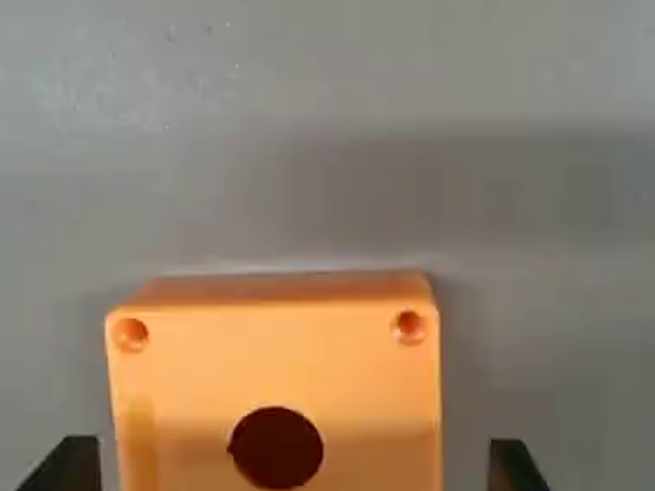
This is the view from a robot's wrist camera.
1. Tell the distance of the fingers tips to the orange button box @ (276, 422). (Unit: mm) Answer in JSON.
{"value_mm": 9}
